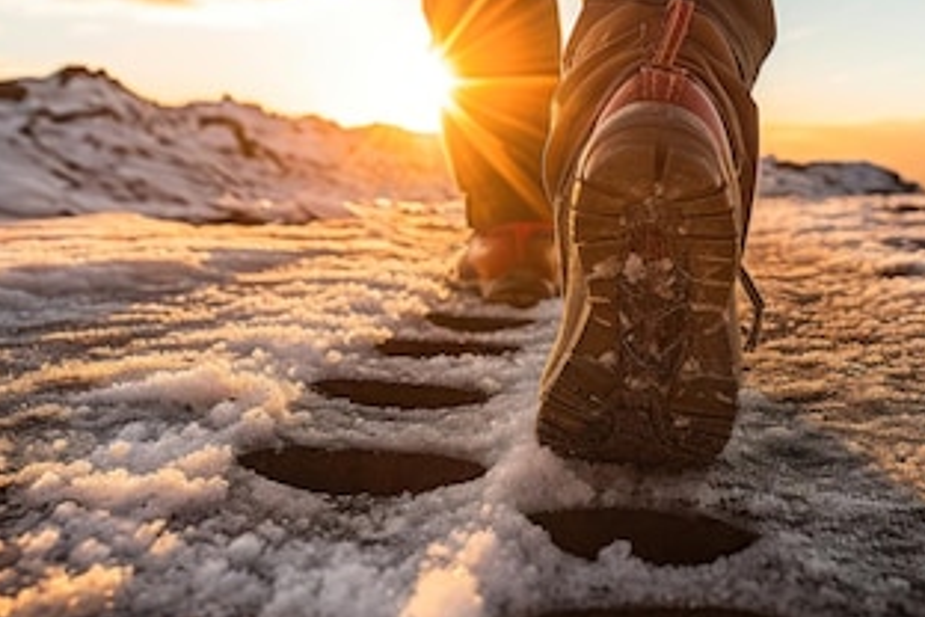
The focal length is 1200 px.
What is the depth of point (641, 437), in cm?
61.5
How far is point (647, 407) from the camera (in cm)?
60.8
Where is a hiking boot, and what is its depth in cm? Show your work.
Pixel: (650, 274)
Opposite edges: (632, 464), (674, 1)
Apparent size = √((674 - 632)² + (464 - 1)²) = 465 px
Physical size ≈ 23.7 cm
Distance = focal length × physical size / apparent size = 1200 × 23.7 / 465 = 61.2 cm
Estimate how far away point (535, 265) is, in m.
1.23
